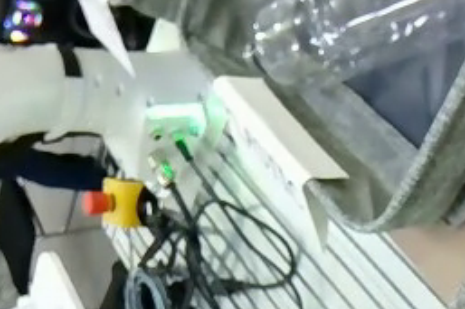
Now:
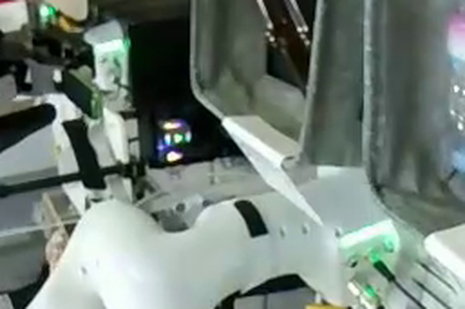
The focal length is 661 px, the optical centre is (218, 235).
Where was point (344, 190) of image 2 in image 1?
[164, 66]
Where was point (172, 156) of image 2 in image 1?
[17, 35]
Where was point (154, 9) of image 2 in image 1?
out of view
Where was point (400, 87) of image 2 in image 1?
out of view
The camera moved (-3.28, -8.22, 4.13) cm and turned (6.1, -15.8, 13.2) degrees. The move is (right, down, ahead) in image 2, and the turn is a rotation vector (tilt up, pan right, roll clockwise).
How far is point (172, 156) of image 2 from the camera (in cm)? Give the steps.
Same point in image 1: (17, 35)
Lens distortion: too large to triangulate
Depth: about 245.0 cm
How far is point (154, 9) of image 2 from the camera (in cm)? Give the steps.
Same point in image 1: out of view, so can't triangulate
Depth: about 181.3 cm
